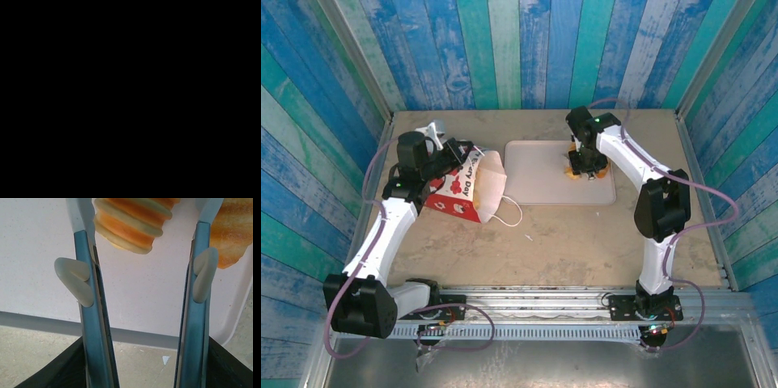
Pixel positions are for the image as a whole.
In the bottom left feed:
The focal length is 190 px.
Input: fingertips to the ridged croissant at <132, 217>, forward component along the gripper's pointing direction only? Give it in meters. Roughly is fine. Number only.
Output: 0.07
